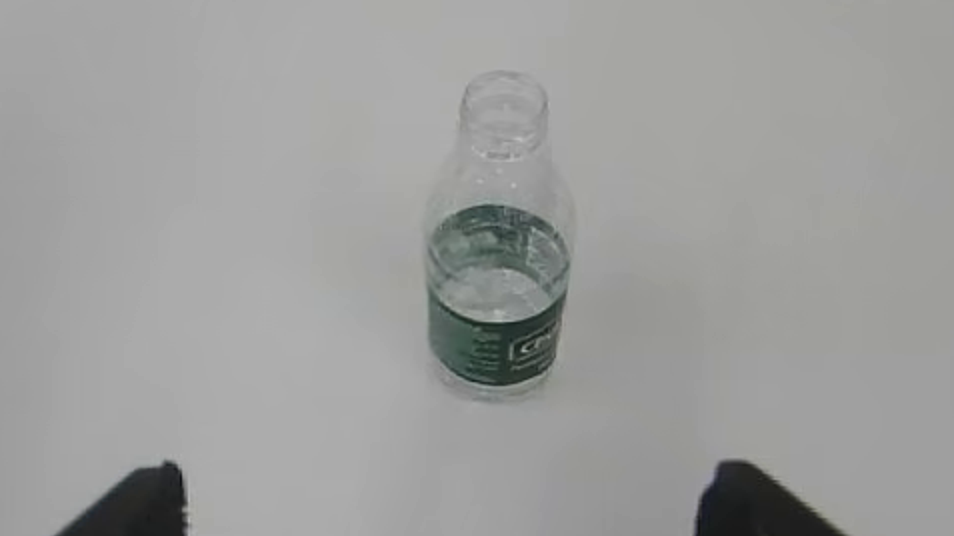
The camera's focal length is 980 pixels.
For a two-finger grasp, how wide is the bottle at <499, 247>? Answer in a sentence. From the image, the width of the bottle at <499, 247> is estimated at 2.2 in.
Tell me the distance from the viewpoint to the bottle at <499, 247>. Answer in a sentence. In camera coordinates, the bottle at <499, 247> has a depth of 14.4 in.
